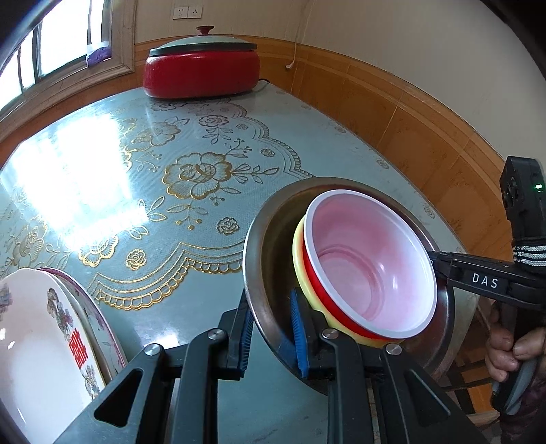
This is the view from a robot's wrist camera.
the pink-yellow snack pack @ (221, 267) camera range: pink-yellow snack pack not found
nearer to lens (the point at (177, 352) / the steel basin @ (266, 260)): the point at (177, 352)
